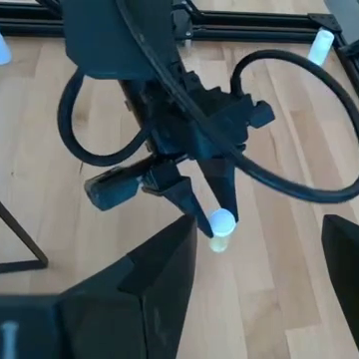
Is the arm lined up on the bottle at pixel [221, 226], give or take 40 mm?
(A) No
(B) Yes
(A)
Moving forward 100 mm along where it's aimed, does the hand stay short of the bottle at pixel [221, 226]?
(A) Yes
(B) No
(A)
